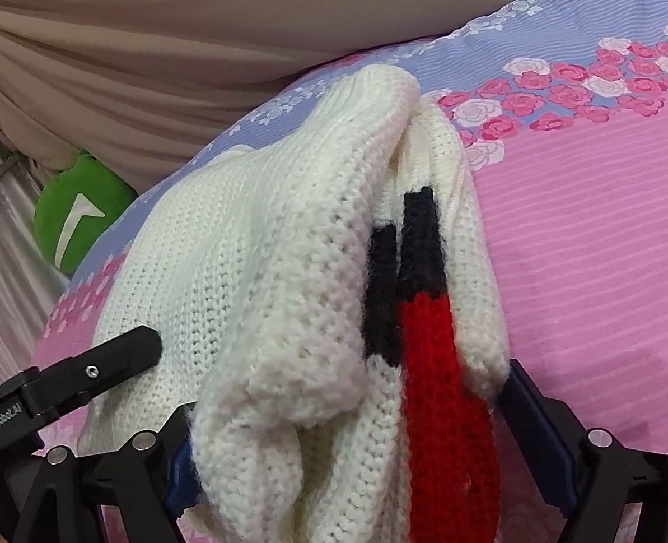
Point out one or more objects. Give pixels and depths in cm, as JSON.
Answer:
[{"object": "green cushion", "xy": [78, 219], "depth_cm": 71.8}, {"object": "sweater", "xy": [269, 292], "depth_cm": 8.9}]

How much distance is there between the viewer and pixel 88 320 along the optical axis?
0.43 meters

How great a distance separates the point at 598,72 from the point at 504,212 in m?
0.17

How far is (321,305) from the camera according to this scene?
0.285 ft

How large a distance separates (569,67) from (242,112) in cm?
56.4

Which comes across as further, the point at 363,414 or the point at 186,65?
the point at 186,65

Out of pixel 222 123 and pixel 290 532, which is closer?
pixel 290 532

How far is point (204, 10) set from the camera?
0.38 metres

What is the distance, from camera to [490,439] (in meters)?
0.08

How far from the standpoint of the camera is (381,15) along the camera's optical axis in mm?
388

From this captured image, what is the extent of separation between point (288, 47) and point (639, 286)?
53.6 cm

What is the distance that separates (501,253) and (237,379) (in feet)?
0.39

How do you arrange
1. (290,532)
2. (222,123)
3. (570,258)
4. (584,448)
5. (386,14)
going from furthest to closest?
(222,123) > (386,14) > (570,258) > (290,532) > (584,448)

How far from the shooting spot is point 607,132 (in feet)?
0.47

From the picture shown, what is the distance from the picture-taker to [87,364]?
11.2cm

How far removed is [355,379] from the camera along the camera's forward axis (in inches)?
3.44

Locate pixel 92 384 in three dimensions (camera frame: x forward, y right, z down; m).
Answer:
(0.112, -0.100, 0.045)

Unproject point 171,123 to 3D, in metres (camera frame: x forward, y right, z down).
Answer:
(0.615, -0.341, -0.302)
